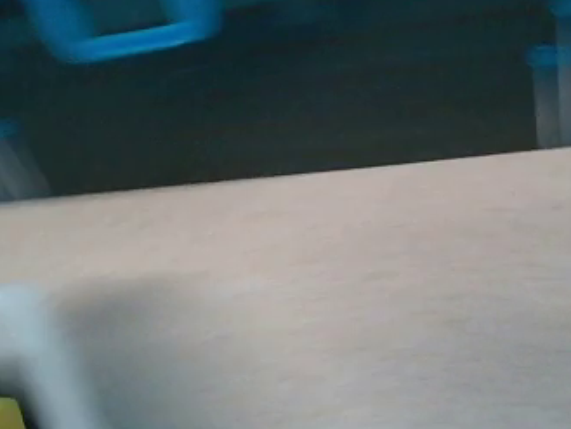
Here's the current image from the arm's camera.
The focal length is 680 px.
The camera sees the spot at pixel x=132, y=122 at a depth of 24.0in.
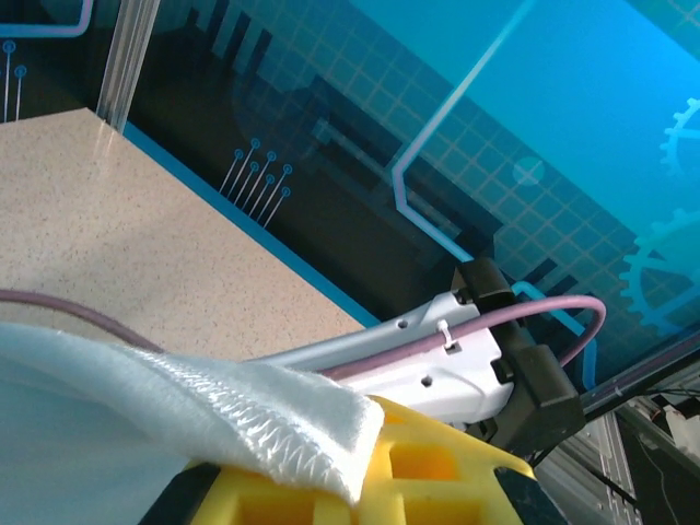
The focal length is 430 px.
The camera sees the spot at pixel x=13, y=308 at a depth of 18.8in.
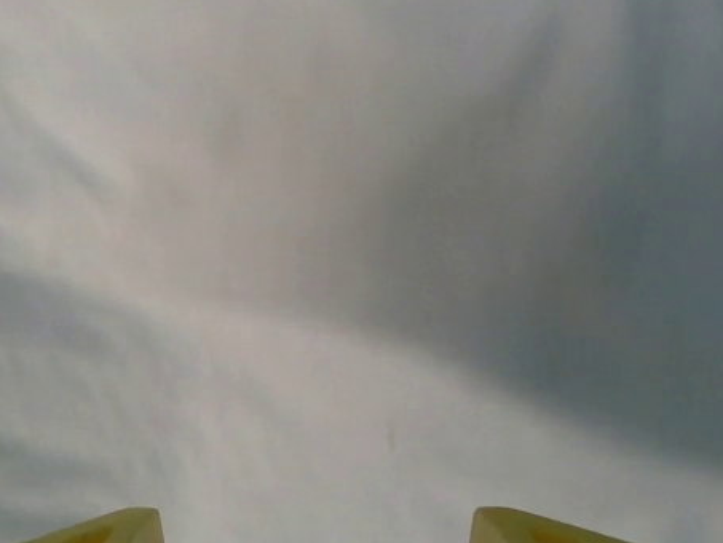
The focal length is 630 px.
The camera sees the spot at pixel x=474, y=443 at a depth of 6.6in.
